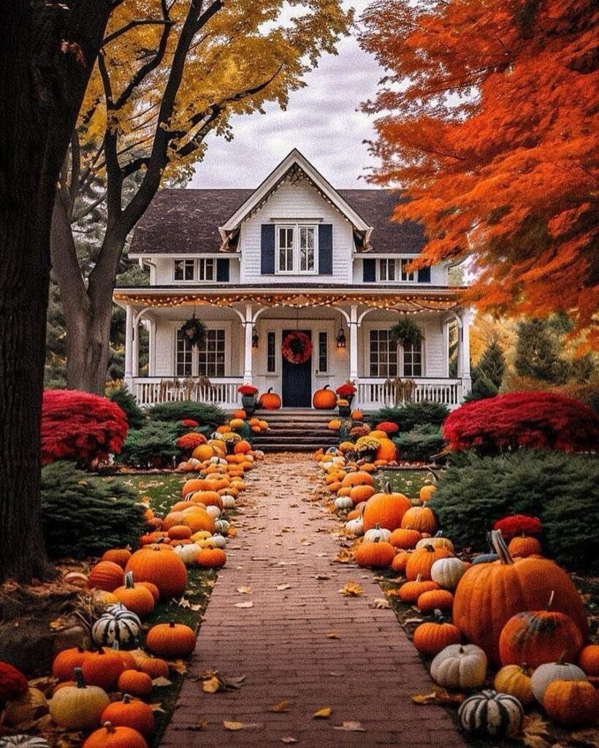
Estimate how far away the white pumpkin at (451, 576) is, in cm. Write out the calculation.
Edges: (457, 557), (439, 587)
True size ≈ 25.4 cm
Apparent size = √((457 - 439)² + (587 - 557)²) = 35 px
Focal length ≈ 720 px
Distance = focal length × true size / apparent size = 720 × 25.4 / 35 = 522.5 cm
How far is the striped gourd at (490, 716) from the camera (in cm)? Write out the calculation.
Edges: (457, 713), (523, 713)
True size ≈ 29.4 cm
Apparent size = 523 - 457 = 66 px
Distance = focal length × true size / apparent size = 720 × 29.4 / 66 = 320.7 cm
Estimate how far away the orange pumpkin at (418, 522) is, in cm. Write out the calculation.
Edges: (400, 522), (436, 522)
True size ≈ 35.5 cm
Apparent size = 436 - 400 = 36 px
Distance = focal length × true size / apparent size = 720 × 35.5 / 36 = 710.0 cm
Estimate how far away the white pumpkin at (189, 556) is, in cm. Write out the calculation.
Edges: (174, 550), (201, 550)
True size ≈ 23.7 cm
Apparent size = 201 - 174 = 27 px
Distance = focal length × true size / apparent size = 720 × 23.7 / 27 = 632.0 cm
